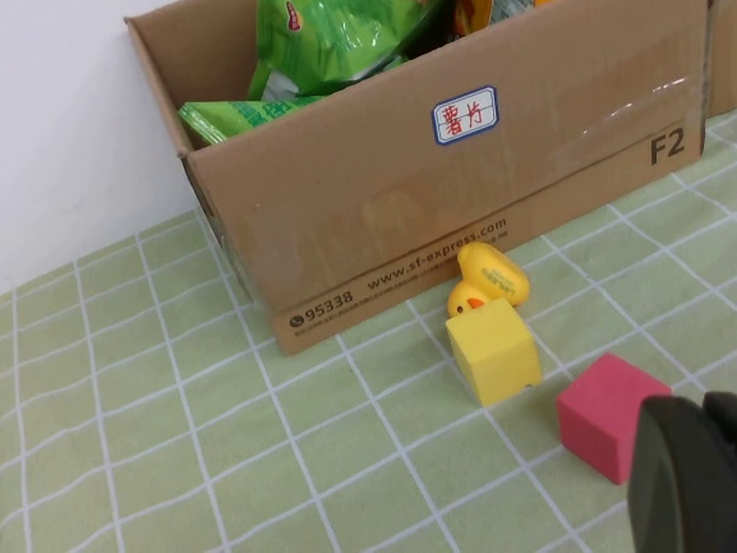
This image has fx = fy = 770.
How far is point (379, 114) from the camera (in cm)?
40.2
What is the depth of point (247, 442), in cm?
43.8
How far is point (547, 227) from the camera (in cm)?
50.7
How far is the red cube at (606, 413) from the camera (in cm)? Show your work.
Physical span ≈ 5.2 cm
Edge pixels: (581, 458), (634, 366)
Apparent span = √((634 - 581)² + (458 - 366)²) = 106 px
Distance from the camera = focal length · physical span / apparent span = 770 · 5.2 / 106 = 37.8 cm
